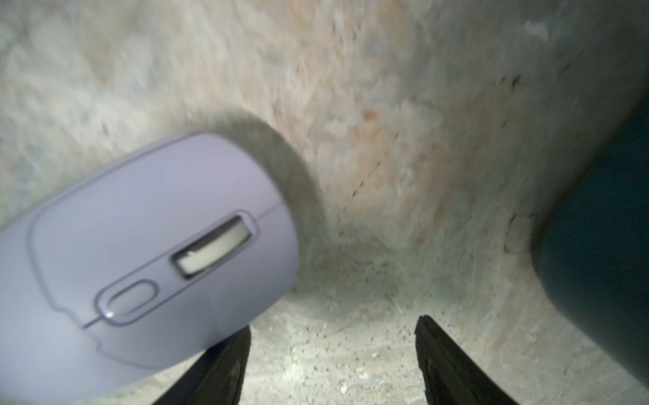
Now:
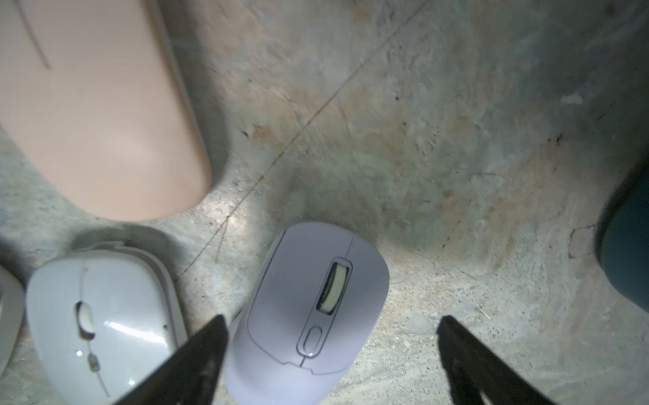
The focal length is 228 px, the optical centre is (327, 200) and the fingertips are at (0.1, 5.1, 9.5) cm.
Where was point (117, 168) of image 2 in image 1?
out of view
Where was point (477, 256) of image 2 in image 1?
[396, 221]
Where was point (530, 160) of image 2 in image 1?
[478, 100]
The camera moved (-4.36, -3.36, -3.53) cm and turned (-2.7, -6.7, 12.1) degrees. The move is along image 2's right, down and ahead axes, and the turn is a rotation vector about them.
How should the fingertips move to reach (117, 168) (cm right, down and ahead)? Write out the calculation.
Match in image 1: out of view, so can't triangulate
Depth by eye: about 8.1 cm
Right of the camera = (x - centre x) * depth / focal length = (117 - 327) * 8.1 / 228 = -7.5 cm
Down from the camera = (y - centre y) * depth / focal length = (168 - 200) * 8.1 / 228 = -1.1 cm
From the fingertips = (right, down, depth) - fingertips = (-7.5, -1.1, 8.1) - (0.1, 5.1, 9.5) = (-7.6, -6.2, -1.4) cm
Between the fingers? no
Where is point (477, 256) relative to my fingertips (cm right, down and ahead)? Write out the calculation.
Match in image 1: (396, 221)
Lens distortion: small
With the camera's turn undone = (396, 221) rotated by (2.7, 6.7, -12.1) degrees = (428, 193)
Parallax in y = 193 - 256 = -63 px
Pixels from centre = 193 - 200 = -7 px
Depth = (focal length * move down - pixels from centre * move ahead) / parallax = (228 * (-3.36) - (-7) * (-3.53)) / (-63) = (-766.08 - 24.71) / (-63) = -790.79 / (-63) = 12.6 cm
Right of the camera: about 8.2 cm
Down from the camera: about 2.9 cm
From the fingertips = (right, down, depth) - fingertips = (8.2, 2.9, 12.6) - (0.1, 5.1, 9.5) = (8.1, -2.2, 3.1) cm
Between the fingers? no
